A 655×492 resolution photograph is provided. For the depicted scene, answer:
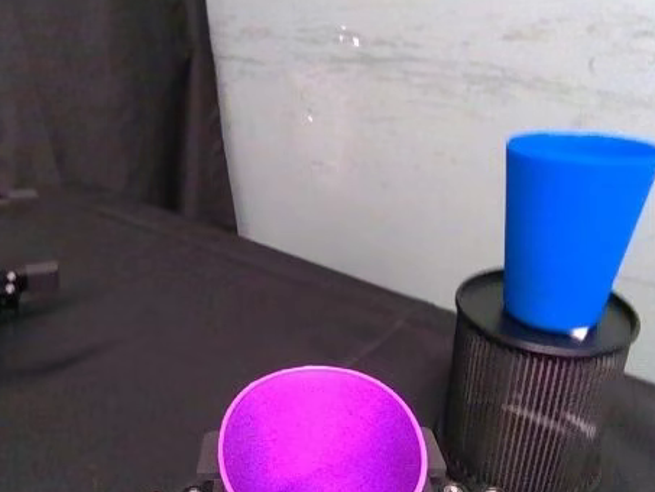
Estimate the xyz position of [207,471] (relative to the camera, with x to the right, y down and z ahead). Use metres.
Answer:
(-0.031, 0.058, 0.144)

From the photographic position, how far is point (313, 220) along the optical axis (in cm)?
94.5

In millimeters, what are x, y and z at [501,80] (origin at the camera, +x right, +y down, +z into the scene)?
(196, -188, 673)

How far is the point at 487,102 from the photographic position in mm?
691

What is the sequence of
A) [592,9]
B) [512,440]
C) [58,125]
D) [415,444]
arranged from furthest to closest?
[58,125] → [592,9] → [512,440] → [415,444]

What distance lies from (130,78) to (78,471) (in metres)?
0.684

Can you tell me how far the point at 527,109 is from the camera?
0.664 metres

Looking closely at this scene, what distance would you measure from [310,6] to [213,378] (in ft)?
2.006

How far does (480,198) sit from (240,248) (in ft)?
1.051

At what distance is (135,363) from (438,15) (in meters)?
0.539

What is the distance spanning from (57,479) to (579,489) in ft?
0.905

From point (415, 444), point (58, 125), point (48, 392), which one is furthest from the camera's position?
point (58, 125)

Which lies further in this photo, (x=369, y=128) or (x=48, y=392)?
(x=369, y=128)

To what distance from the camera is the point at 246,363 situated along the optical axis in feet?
1.323

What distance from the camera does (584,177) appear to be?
23.5cm

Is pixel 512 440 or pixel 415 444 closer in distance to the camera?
pixel 415 444

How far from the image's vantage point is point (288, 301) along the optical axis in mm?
490

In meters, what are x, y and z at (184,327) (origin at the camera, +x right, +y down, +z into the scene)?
(-0.115, 0.066, 0.448)

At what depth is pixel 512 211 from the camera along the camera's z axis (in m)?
0.265

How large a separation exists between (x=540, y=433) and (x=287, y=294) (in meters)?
0.270

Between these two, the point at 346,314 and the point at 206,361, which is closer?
the point at 206,361

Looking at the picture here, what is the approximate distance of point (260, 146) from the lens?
0.973m

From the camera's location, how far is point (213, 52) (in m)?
0.971
